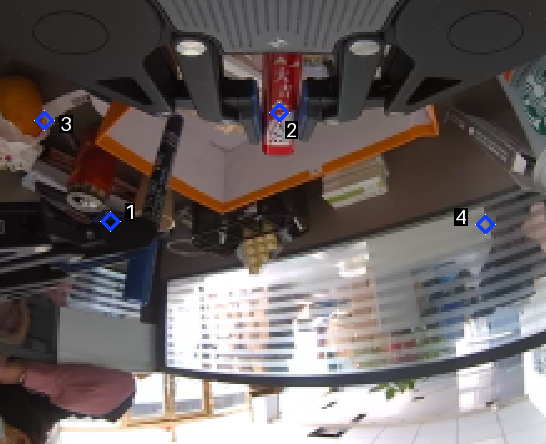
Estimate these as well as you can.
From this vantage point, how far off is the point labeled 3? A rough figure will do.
13 inches
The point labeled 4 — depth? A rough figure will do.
14 inches
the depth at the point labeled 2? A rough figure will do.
5 inches
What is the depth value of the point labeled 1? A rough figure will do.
6 inches
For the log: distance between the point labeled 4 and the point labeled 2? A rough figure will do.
15 inches
